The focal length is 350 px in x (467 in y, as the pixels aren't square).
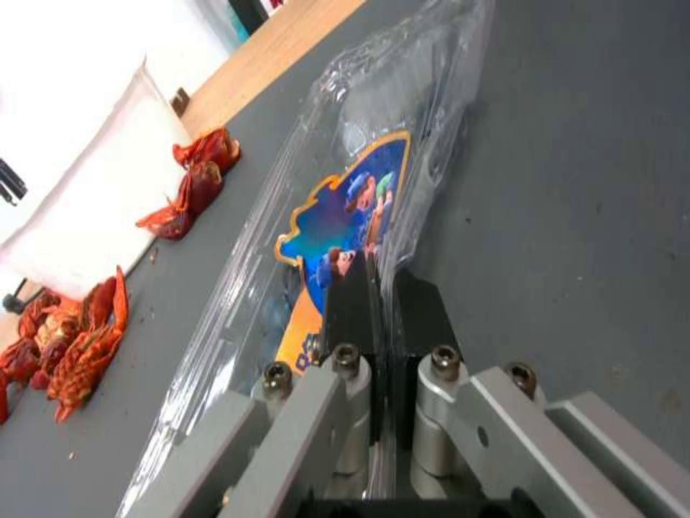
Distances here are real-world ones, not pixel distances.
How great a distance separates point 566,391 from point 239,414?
87 millimetres

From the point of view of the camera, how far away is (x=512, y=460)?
0.217 ft

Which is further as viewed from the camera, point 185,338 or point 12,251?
point 12,251

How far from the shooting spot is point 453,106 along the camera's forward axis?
0.17 metres

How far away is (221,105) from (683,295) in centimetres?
48.1

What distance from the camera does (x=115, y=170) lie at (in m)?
0.31

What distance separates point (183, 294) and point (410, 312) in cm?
20.8

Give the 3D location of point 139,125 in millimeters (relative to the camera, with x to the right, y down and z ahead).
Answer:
(-196, -99, 328)

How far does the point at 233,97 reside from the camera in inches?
17.59

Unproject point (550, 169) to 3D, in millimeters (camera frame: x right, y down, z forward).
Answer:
(78, -27, 130)

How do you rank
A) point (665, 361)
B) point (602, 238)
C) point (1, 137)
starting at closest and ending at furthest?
point (665, 361)
point (602, 238)
point (1, 137)

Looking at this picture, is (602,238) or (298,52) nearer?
(602,238)

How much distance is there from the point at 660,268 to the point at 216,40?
77.5cm

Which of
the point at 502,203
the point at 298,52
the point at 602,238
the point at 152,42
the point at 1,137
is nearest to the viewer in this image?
the point at 602,238

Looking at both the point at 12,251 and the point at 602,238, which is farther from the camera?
the point at 12,251

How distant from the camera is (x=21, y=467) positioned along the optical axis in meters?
0.28

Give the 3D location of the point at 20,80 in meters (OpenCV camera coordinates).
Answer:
(-0.579, -0.248, 0.614)

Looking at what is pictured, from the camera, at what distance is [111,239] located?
0.32 meters

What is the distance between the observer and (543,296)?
0.11m

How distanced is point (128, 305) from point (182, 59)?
0.43 m

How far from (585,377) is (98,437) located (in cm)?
28.0

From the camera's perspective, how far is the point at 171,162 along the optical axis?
35.7 cm

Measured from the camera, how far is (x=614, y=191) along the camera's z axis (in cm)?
11.2
